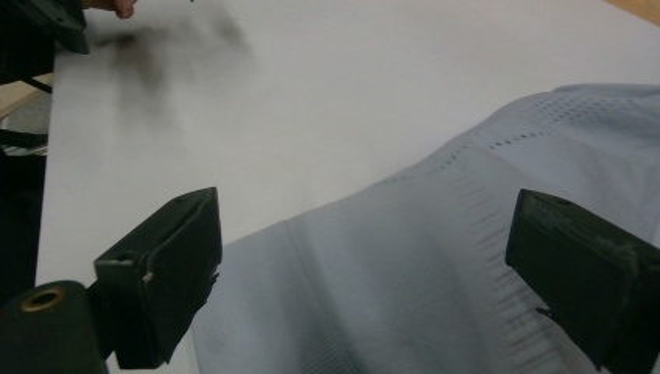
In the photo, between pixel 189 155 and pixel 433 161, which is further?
pixel 189 155

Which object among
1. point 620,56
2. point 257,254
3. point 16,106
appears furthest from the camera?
point 16,106

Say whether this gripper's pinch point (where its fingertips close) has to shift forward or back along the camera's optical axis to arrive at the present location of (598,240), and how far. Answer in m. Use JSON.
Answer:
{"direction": "back", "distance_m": 0.046}

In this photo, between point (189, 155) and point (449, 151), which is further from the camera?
point (189, 155)

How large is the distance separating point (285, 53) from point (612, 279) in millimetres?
303

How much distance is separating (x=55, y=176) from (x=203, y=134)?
109 mm

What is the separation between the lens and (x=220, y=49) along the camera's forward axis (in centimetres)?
32.6

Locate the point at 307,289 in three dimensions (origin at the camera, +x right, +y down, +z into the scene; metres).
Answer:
(-0.011, 0.051, 0.168)

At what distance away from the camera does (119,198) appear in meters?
0.23

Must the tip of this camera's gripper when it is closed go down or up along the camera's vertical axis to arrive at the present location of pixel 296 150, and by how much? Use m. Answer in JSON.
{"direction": "up", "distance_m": 0.032}

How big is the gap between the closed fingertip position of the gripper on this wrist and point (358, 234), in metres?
0.07

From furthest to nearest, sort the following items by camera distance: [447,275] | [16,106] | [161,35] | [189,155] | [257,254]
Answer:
1. [16,106]
2. [161,35]
3. [189,155]
4. [257,254]
5. [447,275]

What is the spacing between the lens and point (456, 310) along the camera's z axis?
0.497 feet

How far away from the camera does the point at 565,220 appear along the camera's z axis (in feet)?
0.24

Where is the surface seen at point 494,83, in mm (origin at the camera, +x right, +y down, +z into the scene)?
(131, -82, 268)

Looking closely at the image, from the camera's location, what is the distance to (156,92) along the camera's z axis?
0.29m

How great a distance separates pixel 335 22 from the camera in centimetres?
33.8

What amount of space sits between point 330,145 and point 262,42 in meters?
0.15

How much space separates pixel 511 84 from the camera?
266 millimetres

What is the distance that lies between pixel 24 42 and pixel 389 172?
14.68 inches

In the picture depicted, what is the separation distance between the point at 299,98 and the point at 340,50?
72 millimetres

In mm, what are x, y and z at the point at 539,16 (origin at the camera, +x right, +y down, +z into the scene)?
(199, -161, 319)

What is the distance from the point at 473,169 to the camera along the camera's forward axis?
193mm

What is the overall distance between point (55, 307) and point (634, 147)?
27.0cm

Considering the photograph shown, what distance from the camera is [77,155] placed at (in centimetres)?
25.6

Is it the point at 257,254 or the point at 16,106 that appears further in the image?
the point at 16,106

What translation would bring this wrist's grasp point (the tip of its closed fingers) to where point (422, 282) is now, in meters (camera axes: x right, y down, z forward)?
(0.035, 0.039, 0.048)
